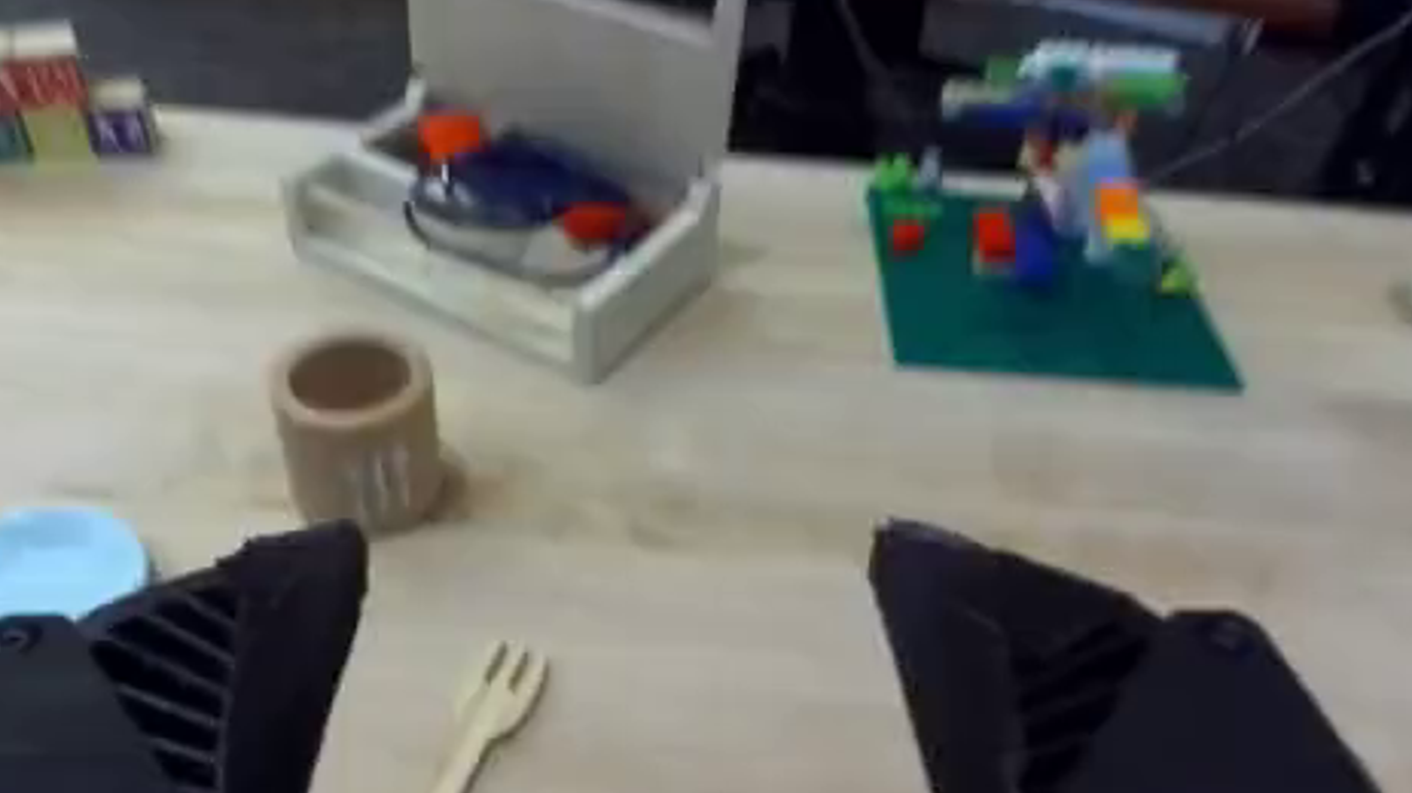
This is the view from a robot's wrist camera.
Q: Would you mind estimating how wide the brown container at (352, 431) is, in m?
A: ~0.057 meters
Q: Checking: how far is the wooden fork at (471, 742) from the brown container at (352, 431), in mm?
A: ~116 millimeters
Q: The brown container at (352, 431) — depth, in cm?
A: ~39.3 centimeters
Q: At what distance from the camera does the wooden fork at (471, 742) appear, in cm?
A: ~36.3 centimeters
